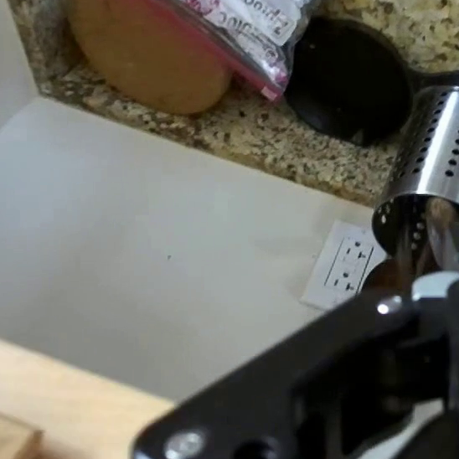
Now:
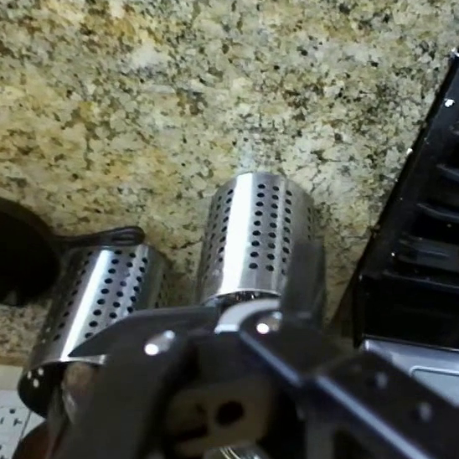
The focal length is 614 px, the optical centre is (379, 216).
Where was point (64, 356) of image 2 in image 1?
[421, 190]
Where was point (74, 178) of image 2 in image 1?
[442, 5]
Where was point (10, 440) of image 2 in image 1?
[355, 270]
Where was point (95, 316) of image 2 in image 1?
[454, 155]
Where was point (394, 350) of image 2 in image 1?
out of view
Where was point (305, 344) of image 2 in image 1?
on the gripper
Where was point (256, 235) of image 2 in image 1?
out of view
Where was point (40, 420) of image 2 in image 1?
[384, 256]
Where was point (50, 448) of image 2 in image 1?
[404, 283]
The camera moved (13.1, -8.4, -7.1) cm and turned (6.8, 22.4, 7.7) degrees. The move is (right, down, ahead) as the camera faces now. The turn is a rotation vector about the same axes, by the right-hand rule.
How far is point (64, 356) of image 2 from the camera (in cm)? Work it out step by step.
In image 1: (421, 190)
Lens distortion: small
Corrected for the turn = (421, 190) rotated by (-6.8, -22.4, -7.7) degrees = (175, 276)
Shift in x = 175 − 64 = 111 px
Pixels from centre = 175 − 379 = -204 px
Depth = (focal length × move right − pixels from centre × move ahead) / shift = (614 × 13.1 − (-204) × (-7.1)) / 111 = (8043.4 − 1448.4) / 111 = 6595 / 111 = 59.4 cm
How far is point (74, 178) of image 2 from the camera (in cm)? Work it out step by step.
In image 1: (442, 5)
Lens distortion: small
Corrected for the turn = (442, 5) rotated by (-6.8, -22.4, -7.7) degrees = (174, 87)
Shift in x = 174 − 74 = 100 px
Pixels from centre = 174 − 379 = -205 px
Depth = (focal length × move right − pixels from centre × move ahead) / shift = (614 × 13.1 − (-205) × (-7.1)) / 100 = (8043.4 − 1455.5) / 100 = 6587.9 / 100 = 65.9 cm
